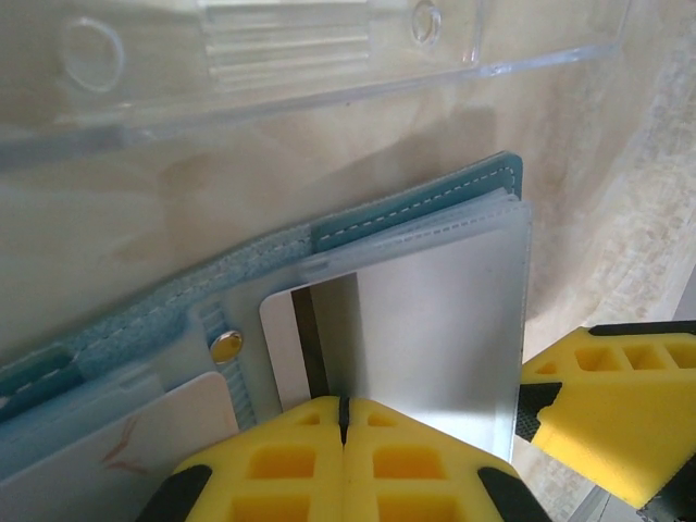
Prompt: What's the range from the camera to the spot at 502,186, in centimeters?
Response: Estimated at 9.8 centimeters.

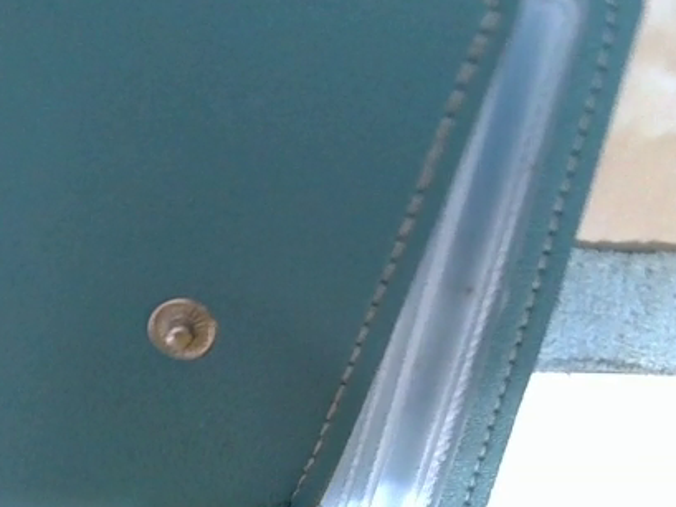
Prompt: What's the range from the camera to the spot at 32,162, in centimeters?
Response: Estimated at 8.8 centimeters.

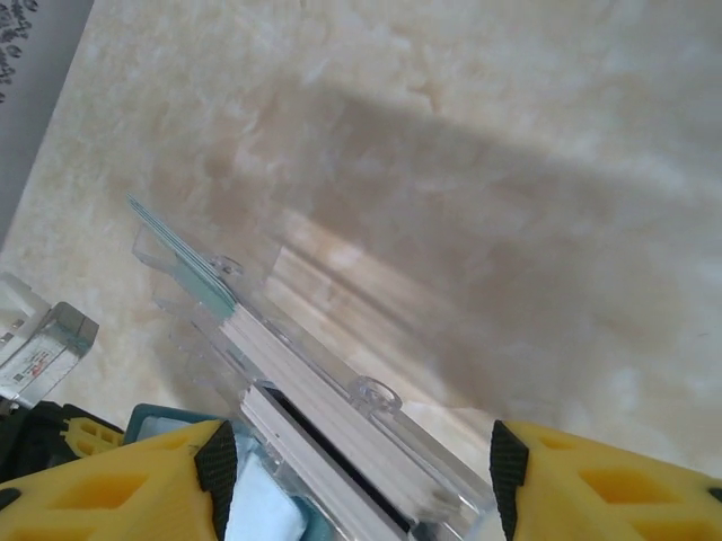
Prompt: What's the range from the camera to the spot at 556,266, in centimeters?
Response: Estimated at 20.6 centimeters.

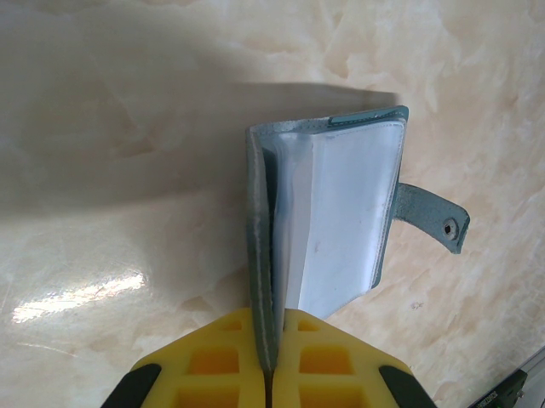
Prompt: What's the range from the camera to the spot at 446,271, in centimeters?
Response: Estimated at 25.2 centimeters.

